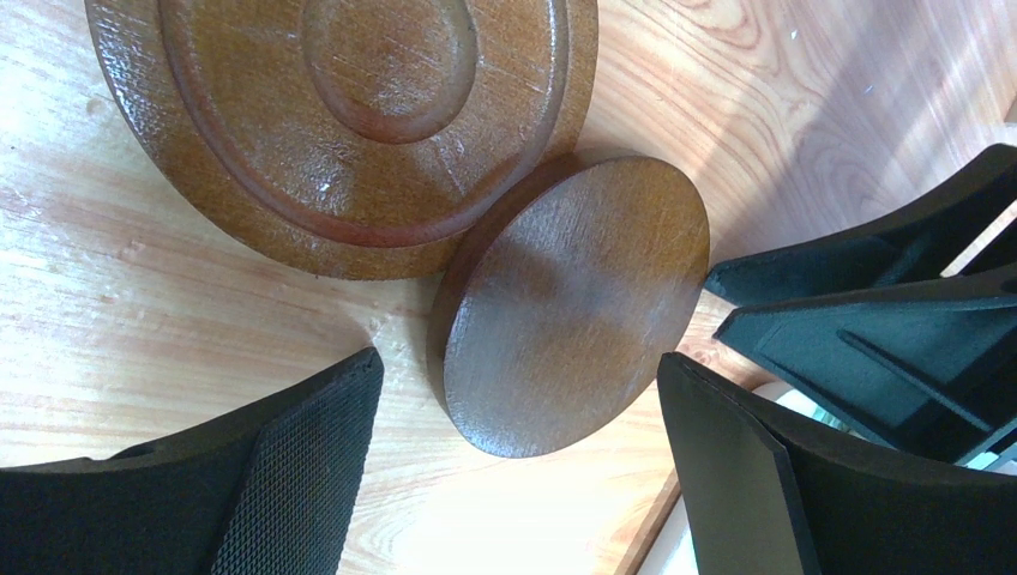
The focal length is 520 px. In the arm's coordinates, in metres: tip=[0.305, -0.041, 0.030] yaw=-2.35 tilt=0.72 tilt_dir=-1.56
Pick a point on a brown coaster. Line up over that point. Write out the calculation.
Brown coaster: at (573, 280)
Spot straight below the gripper: (501, 345)
Error right in the picture: about 0.025 m
Error up in the picture: about 0.016 m
Picture right, in the arm's axes = (cos(yaw), sin(yaw)) = (cos(-2.35), sin(-2.35)) = (-0.703, -0.711)
Picture up, in the arm's axes = (-sin(yaw), cos(yaw)) = (0.711, -0.703)
Move = error right * picture right + error up * picture up = 0.025 * (-0.703, -0.711) + 0.016 * (0.711, -0.703) = (-0.006, -0.029) m
New position = tip + move = (0.305, -0.041) + (-0.006, -0.029) = (0.299, -0.070) m
Length of the move = sqrt((-0.006)^2 + (-0.029)^2) = 0.030 m
Lined up already (within 0.02 m)? 0.030 >= 0.02, so no
